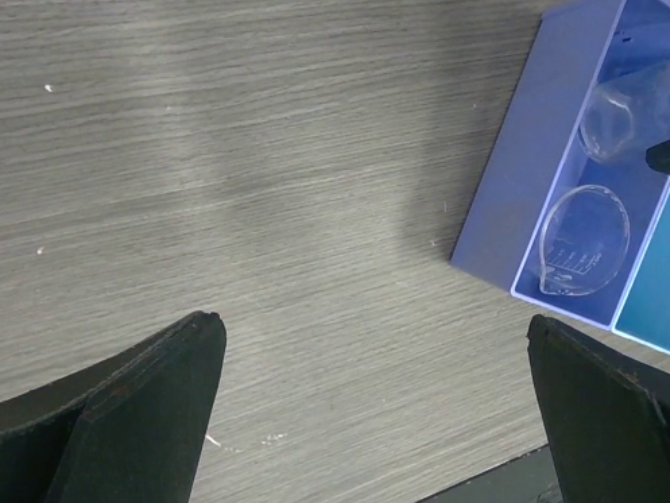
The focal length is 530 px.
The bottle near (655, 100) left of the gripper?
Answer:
No.
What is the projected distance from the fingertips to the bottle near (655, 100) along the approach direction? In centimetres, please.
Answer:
Close to 13.2 centimetres.
